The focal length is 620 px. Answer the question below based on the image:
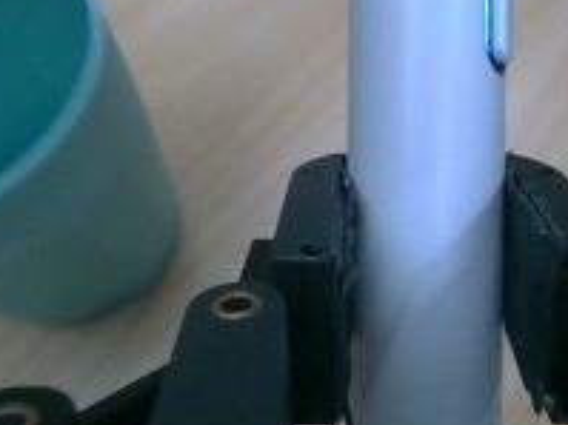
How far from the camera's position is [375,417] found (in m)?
0.093

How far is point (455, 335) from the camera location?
0.088 metres

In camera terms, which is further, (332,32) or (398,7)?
(332,32)

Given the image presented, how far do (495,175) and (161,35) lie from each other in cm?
21.3

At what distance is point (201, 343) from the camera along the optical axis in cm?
6.6

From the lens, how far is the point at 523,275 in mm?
84

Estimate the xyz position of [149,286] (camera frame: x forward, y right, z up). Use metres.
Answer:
(0.227, -0.046, -0.026)

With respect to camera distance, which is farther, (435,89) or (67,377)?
(67,377)

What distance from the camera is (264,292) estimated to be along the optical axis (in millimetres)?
74

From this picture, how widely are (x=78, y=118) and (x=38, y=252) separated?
0.136ft

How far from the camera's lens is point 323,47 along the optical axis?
262 mm

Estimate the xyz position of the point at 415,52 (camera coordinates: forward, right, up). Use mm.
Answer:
(86, 19, 23)

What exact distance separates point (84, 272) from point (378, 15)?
5.04 inches

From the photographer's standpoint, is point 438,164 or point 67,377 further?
point 67,377

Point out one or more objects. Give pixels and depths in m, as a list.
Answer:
- silver-white handle [426,183]: 0.087 m

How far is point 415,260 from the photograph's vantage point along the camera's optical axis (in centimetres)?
8.8

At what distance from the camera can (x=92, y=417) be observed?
0.226 ft

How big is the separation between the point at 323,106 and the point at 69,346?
0.417 feet
